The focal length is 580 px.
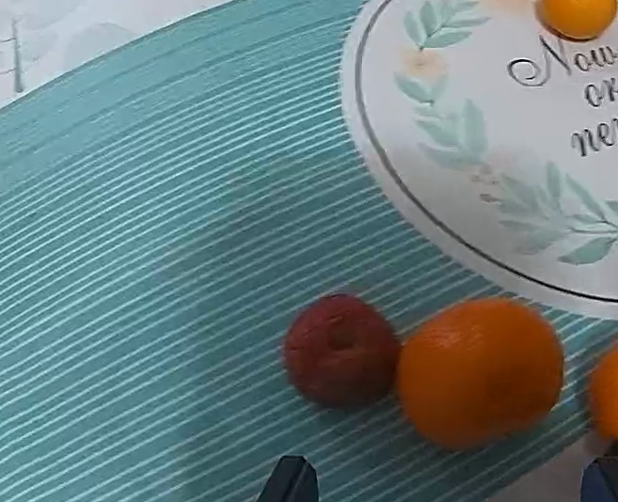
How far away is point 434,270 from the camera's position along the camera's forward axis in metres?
0.186

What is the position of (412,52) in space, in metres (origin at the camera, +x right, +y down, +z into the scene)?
(0.040, -0.084, 0.230)

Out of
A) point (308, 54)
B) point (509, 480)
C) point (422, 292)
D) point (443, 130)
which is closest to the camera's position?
point (509, 480)

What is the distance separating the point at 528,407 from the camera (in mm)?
132

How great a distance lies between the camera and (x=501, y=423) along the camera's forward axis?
0.131m

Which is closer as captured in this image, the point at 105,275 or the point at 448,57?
the point at 105,275

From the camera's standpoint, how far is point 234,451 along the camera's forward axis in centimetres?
16.6

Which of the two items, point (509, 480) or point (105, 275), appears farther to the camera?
point (105, 275)

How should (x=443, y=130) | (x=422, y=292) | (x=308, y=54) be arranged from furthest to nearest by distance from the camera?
(x=308, y=54) → (x=443, y=130) → (x=422, y=292)

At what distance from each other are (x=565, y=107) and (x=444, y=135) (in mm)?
55

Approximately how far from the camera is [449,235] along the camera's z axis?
19.2 cm

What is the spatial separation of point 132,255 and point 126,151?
0.045 metres

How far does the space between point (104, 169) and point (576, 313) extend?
0.180 m

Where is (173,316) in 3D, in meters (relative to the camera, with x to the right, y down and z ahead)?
(-0.045, 0.020, 0.186)

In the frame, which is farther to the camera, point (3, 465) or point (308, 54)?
point (308, 54)

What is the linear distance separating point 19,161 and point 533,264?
8.16 inches

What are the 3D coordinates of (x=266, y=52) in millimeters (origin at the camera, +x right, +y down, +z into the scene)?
(-21, -83, 235)

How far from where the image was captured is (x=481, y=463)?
0.518 ft

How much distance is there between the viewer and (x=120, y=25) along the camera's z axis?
0.252 metres

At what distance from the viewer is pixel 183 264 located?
19.4cm

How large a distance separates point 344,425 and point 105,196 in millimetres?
122

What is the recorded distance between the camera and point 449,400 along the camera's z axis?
0.131 metres

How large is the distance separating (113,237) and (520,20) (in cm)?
19.5
